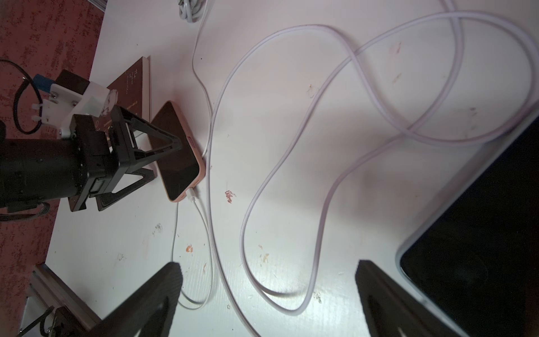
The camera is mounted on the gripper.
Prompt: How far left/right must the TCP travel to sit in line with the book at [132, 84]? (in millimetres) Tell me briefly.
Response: Measured sideways from the fingers, the position of the book at [132, 84] is 274 mm left.

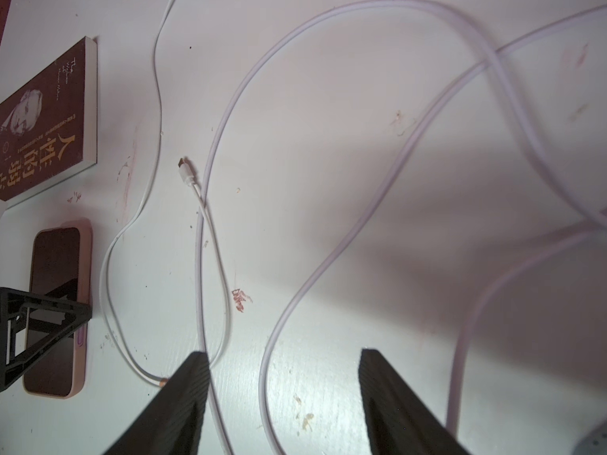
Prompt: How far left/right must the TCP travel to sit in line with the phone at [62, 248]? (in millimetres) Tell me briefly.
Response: Measured sideways from the fingers, the position of the phone at [62, 248] is 230 mm left.

